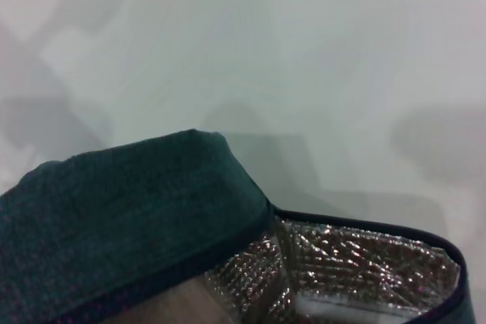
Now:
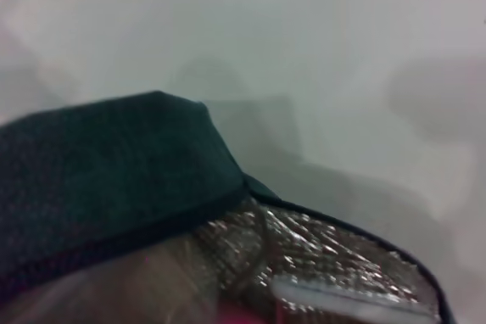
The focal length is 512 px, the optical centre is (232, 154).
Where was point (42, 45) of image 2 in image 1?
[80, 80]
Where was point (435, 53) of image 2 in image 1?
[455, 115]
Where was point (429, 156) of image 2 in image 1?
[446, 215]
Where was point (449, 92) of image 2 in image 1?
[468, 154]
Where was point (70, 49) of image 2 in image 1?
[106, 86]
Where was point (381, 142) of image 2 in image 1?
[399, 198]
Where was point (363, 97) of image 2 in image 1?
[384, 152]
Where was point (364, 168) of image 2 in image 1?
[382, 221]
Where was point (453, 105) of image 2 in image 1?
[471, 167]
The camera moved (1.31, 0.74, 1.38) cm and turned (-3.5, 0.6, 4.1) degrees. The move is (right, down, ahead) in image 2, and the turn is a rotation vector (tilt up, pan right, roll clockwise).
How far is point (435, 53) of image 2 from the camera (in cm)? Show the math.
Match in image 1: (455, 115)
Lens distortion: small
Corrected for the turn = (455, 115) rotated by (3.5, -0.6, -4.1) degrees = (446, 68)
Shift in y = 68 − 53 = 15 px
Pixels from centre = 68 − 154 = -86 px
Depth = (focal length × move down − pixels from centre × move ahead) ÷ shift = (512 × 0.74 − (-86) × 1.38) ÷ 15 = (378.88 − (-118.68)) ÷ 15 = 497.56 ÷ 15 = 33.2 cm
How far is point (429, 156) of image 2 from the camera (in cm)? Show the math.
Match in image 1: (446, 215)
Lens distortion: small
Corrected for the turn = (446, 215) rotated by (3.5, -0.6, -4.1) degrees = (441, 168)
Shift in x = 441 − 429 = 12 px
Pixels from centre = 441 − 232 = 209 px
Depth = (focal length × move right − pixels from centre × move ahead) ÷ shift = (512 × 1.31 − 209 × 1.38) ÷ 12 = (670.72 − 288.42) ÷ 12 = 382.3 ÷ 12 = 31.9 cm
